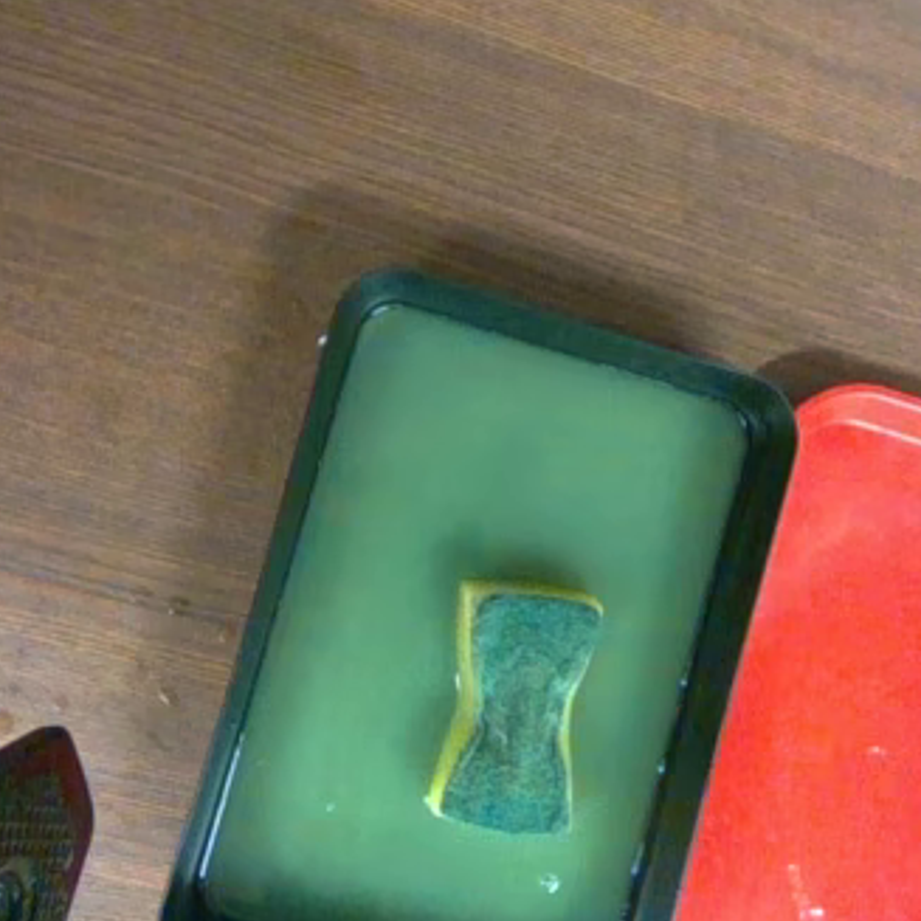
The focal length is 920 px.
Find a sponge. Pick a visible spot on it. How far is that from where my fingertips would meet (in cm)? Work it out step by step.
Where the fingertips would meet: pixel (533, 772), depth ≈ 9.5 cm
Sponge: pixel (499, 787), depth ≈ 35.2 cm
Ahead = object depth - fingertip depth = 35.2 - 9.5 = 25.7 cm
Right of the fingertips ≈ -1.6 cm
Down from the fingertips ≈ 9.7 cm
Total distance = √(ahead² + right² + down²) = √(25.7² + (-1.6)² + 9.7²) = 27.5 cm
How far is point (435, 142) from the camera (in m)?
0.39
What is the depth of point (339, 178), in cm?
38.4
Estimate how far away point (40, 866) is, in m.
0.09
